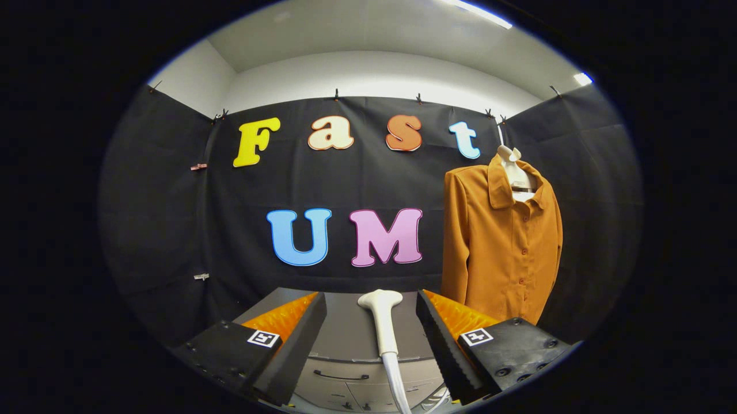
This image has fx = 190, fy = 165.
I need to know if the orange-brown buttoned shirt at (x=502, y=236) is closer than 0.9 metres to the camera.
yes
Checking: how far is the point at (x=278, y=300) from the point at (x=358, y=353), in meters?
approximately 0.309 metres
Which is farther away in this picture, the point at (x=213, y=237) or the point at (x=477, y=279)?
the point at (x=213, y=237)
